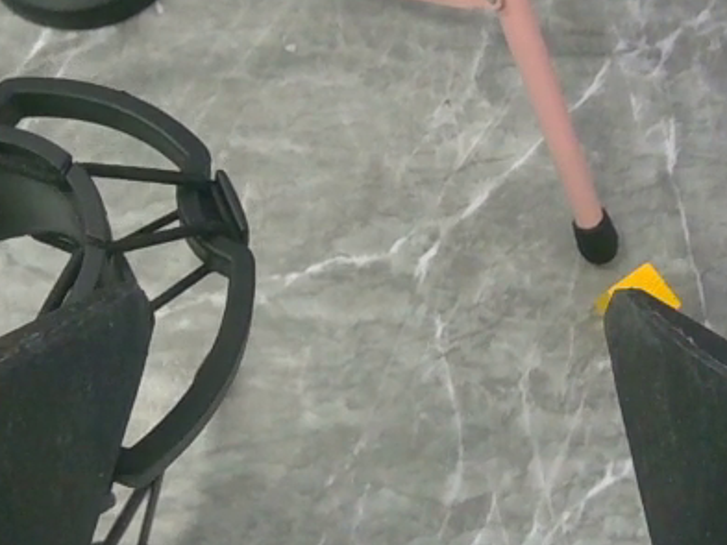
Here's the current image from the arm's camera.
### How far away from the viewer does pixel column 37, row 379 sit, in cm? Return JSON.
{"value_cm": 11.1}

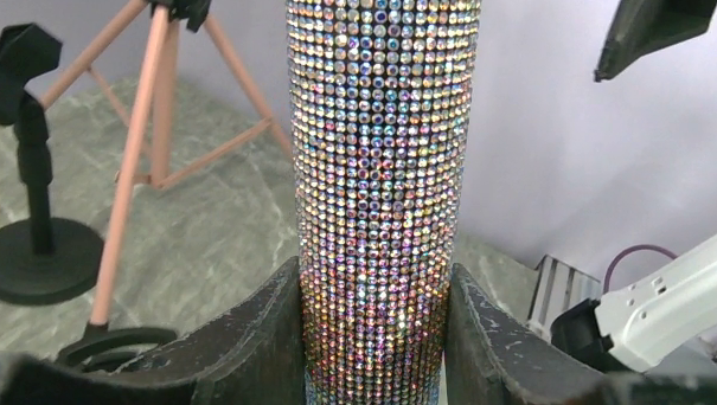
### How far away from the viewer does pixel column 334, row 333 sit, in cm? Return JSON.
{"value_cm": 9.2}

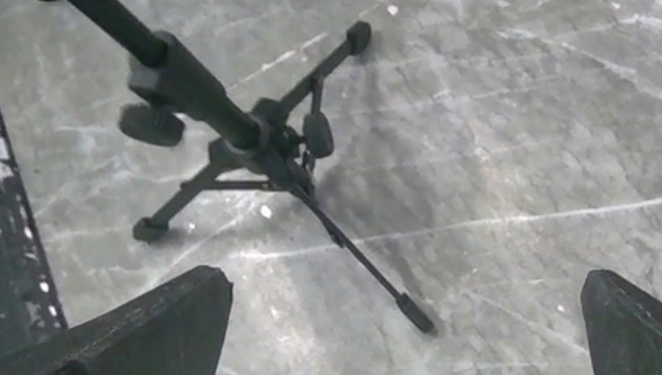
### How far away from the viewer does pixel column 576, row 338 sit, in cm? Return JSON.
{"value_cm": 32.5}

